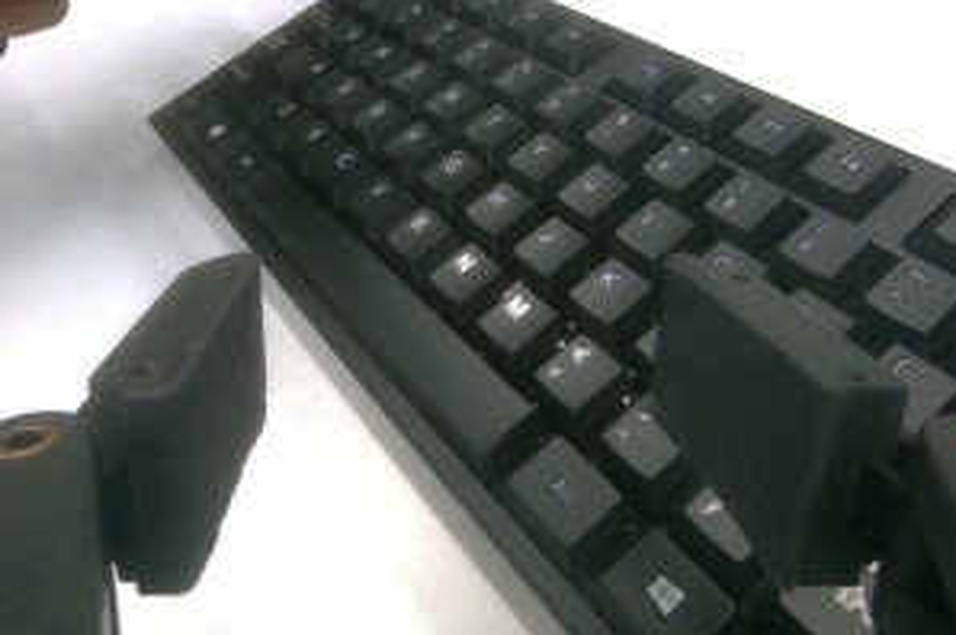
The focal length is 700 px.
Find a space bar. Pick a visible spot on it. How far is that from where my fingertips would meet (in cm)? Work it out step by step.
Where the fingertips would meet: pixel (451, 294), depth ≈ 11.2 cm
Space bar: pixel (486, 421), depth ≈ 14.4 cm
Forward = object depth − fingertip depth = 14.4 − 11.2 = 3.2 cm
Right of the fingertips ≈ 1.0 cm
Down from the fingertips ≈ 2.8 cm
Distance = √(forward² + right² + down²) = √(3.2² + 1.0² + 2.8²) = 4.4 cm
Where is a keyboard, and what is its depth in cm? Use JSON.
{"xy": [460, 152], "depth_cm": 19.4}
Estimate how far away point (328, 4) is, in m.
0.265
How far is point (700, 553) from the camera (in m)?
0.121
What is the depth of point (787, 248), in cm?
14.7
